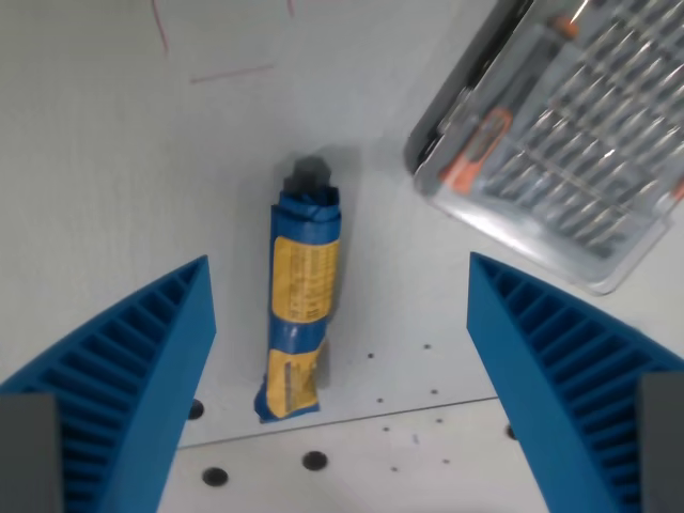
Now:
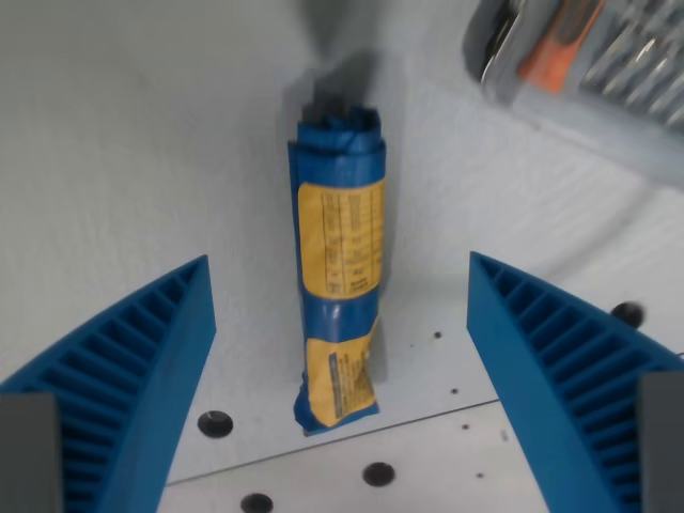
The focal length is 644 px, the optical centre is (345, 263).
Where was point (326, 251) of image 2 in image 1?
[291, 287]
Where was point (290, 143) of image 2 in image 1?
[272, 205]
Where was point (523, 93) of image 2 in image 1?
[442, 190]
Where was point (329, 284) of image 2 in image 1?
[291, 311]
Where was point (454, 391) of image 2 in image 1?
[380, 400]
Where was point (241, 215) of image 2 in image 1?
[229, 251]
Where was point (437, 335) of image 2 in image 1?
[370, 355]
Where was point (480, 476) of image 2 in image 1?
[394, 469]
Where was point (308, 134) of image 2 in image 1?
[286, 201]
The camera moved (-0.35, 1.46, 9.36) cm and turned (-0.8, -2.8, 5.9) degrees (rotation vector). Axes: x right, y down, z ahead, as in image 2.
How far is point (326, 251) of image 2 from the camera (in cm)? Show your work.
In image 1: (291, 287)
Lens distortion: small
Corrected for the turn = (291, 287) rotated by (0.8, 2.8, -5.9) degrees = (325, 282)
Shift in y = 282 - 251 = 31 px
Pixels from centre = 282 - 263 = 19 px
Depth = (focal length · move down - pixels from centre · move ahead) / shift = (644 · 1.46 - 19 · 9.36) / 31 = (940.24 - 177.84) / 31 = 762.4 / 31 = 24.6 cm
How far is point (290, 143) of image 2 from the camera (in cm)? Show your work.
In image 1: (272, 205)
Lens distortion: small
Corrected for the turn = (272, 205) rotated by (0.8, 2.8, -5.9) degrees = (298, 202)
Shift in y = 202 - 143 = 59 px
Pixels from centre = 202 - 263 = -61 px
Depth = (focal length · move down - pixels from centre · move ahead) / shift = (644 · 1.46 - (-61) · 9.36) / 59 = (940.24 - (-570.96)) / 59 = 1511.2 / 59 = 25.6 cm
